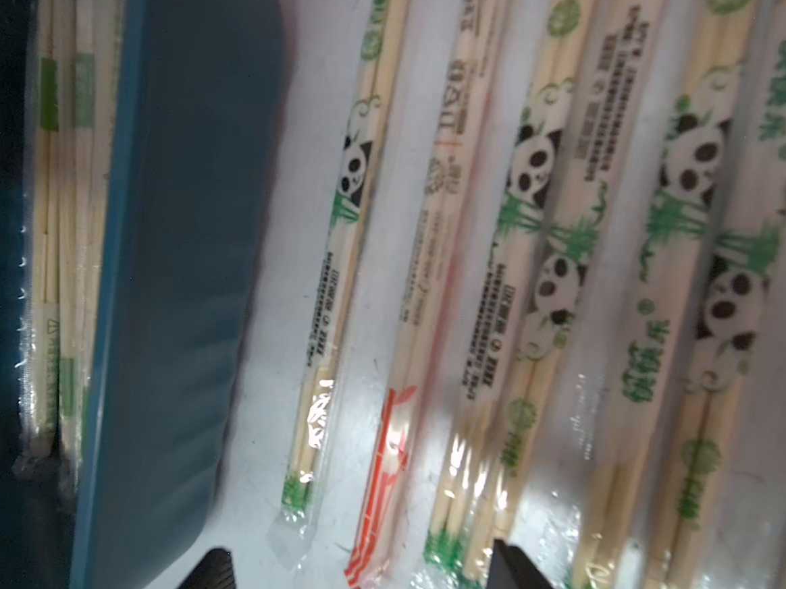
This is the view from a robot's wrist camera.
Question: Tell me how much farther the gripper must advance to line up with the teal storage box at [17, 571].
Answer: 5.4 cm.

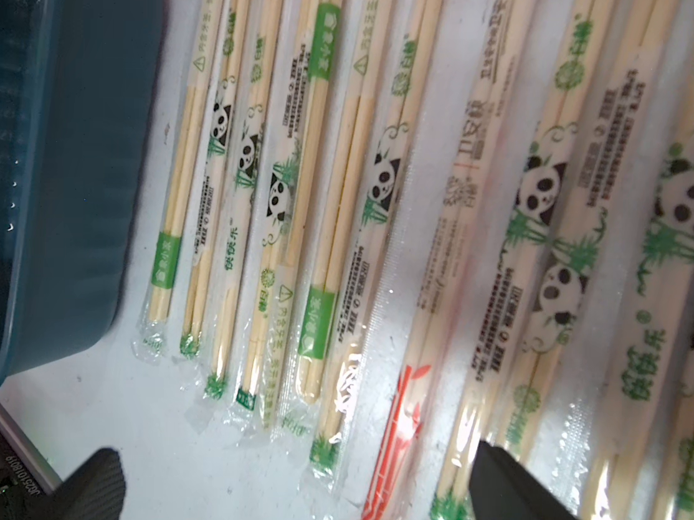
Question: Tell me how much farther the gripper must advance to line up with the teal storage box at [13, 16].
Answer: 27.1 cm.

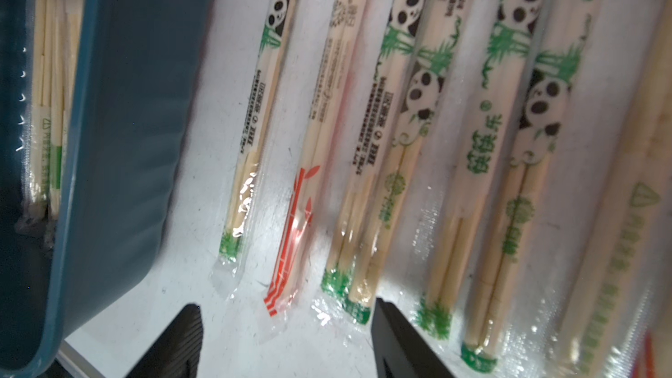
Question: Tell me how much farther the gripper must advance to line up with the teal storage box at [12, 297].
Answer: 4.8 cm.

